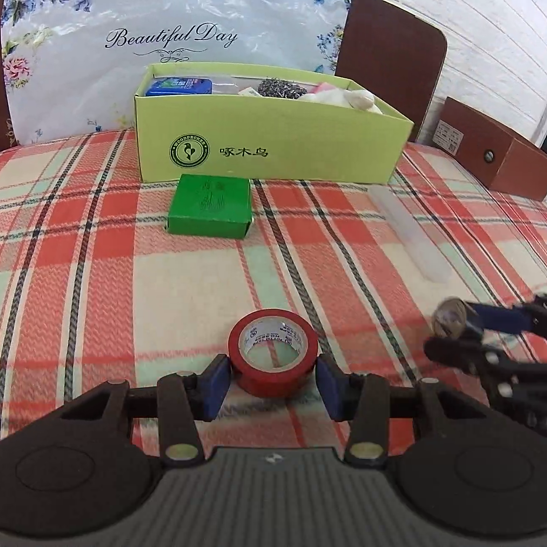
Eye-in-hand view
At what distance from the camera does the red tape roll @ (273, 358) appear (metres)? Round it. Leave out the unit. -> 0.17
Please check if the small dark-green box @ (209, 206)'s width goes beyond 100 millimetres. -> No
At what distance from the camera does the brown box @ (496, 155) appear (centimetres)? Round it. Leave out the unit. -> 40
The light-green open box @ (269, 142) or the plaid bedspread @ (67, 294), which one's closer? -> plaid bedspread
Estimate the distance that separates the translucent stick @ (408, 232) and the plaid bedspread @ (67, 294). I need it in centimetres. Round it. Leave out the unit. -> 31
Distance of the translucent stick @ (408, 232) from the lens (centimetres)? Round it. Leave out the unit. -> 29
